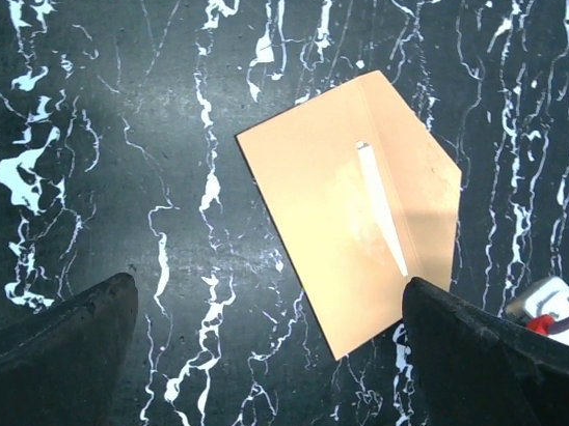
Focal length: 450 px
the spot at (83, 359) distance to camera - 10.6 cm
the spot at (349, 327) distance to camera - 40.1 cm
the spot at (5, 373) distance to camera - 7.5 cm
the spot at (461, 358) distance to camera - 10.3 cm
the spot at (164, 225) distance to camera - 32.6 cm
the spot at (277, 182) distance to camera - 35.1 cm
